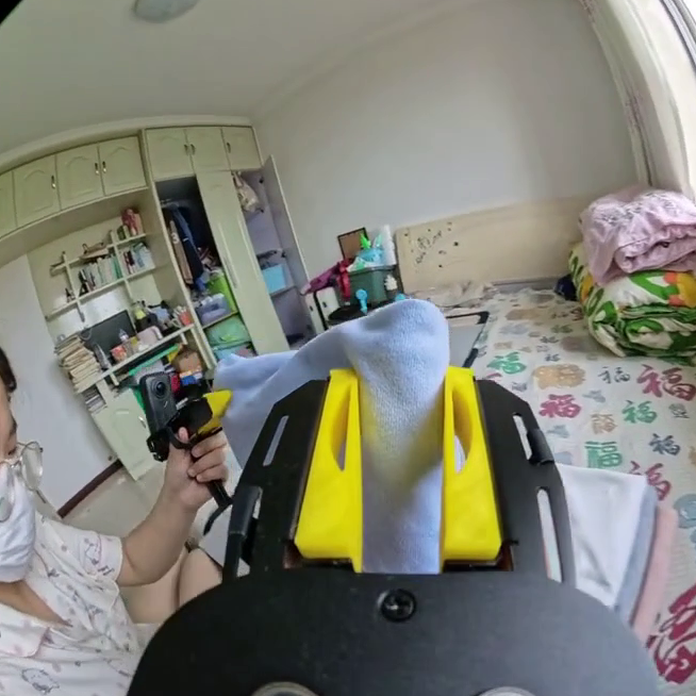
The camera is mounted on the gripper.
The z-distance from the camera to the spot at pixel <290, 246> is 15.4 feet.
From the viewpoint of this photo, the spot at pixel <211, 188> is 12.4 feet away.
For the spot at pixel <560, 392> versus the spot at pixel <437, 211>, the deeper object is the spot at pixel <437, 211>.
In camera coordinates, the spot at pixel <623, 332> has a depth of 3.9 feet.
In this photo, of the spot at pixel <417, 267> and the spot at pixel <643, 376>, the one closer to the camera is the spot at pixel <643, 376>.
